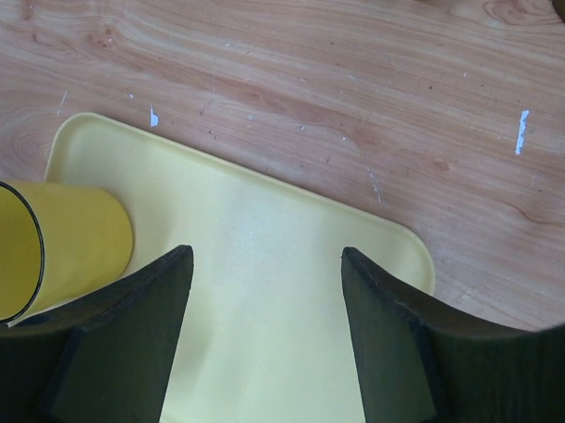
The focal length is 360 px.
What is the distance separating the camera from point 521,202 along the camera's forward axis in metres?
0.212

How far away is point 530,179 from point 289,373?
0.199 meters

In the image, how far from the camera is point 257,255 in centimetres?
25.8

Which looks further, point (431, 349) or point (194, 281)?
point (194, 281)

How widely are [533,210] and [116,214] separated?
0.920 feet

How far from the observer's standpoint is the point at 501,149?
214 mm

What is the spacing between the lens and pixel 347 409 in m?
0.242

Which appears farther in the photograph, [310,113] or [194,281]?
[194,281]

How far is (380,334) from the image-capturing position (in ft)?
0.305

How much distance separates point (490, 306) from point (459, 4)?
0.186 meters

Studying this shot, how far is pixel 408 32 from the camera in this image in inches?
8.89

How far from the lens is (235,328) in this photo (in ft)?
0.867

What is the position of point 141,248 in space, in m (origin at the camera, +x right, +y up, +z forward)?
(-0.111, -0.030, 0.284)

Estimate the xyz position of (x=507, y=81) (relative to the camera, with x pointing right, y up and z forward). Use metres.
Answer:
(0.134, 0.077, 0.212)

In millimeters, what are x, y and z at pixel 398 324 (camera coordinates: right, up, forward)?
(26, -25, 80)

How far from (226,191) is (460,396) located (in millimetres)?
221

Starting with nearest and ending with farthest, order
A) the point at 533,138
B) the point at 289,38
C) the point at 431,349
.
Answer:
the point at 431,349 < the point at 533,138 < the point at 289,38

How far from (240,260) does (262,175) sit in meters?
0.065

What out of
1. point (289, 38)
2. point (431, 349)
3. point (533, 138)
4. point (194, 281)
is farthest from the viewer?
point (194, 281)

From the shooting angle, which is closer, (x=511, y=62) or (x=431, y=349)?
(x=431, y=349)

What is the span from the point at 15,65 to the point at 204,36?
188 millimetres

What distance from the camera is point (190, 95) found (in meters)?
0.270

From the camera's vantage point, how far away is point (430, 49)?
22.3cm
